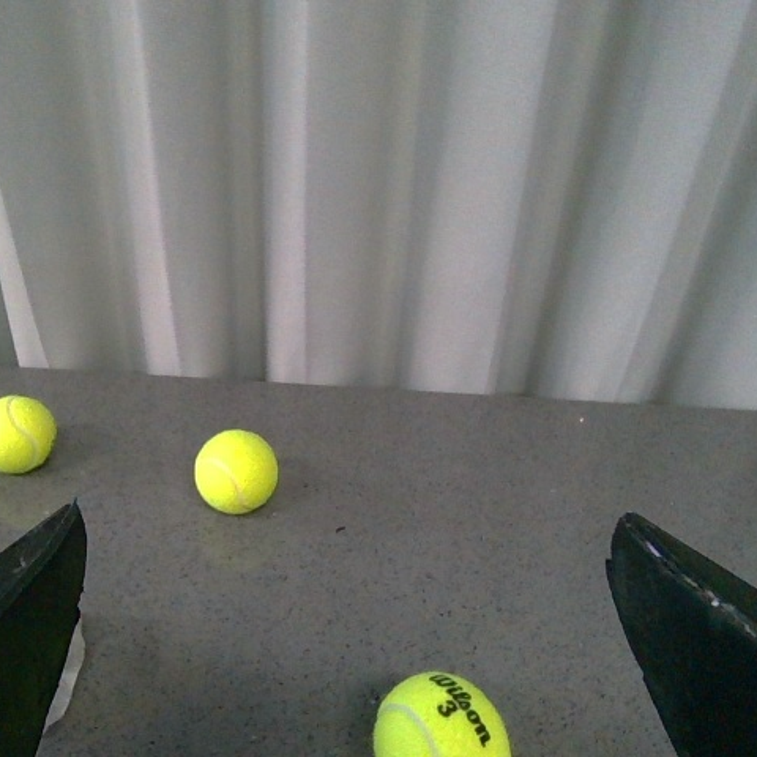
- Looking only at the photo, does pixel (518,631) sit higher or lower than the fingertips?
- Lower
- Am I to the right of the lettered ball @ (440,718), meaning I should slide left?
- No
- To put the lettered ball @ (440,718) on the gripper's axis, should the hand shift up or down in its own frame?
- Down
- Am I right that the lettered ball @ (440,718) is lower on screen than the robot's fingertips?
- Yes
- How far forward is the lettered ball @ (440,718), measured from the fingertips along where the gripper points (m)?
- 0.106m
